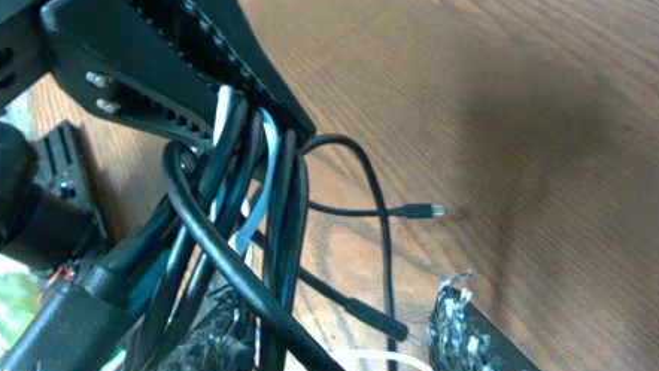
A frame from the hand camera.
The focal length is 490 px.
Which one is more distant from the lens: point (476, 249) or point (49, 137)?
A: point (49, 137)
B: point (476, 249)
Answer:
A
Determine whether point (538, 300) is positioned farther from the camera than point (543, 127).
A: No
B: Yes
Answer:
A
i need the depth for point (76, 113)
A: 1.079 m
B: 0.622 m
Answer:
B
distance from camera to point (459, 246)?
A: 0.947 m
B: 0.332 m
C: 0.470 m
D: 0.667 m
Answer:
B
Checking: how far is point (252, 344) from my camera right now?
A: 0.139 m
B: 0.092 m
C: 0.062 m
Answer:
B
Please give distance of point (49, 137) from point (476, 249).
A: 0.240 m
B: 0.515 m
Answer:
B
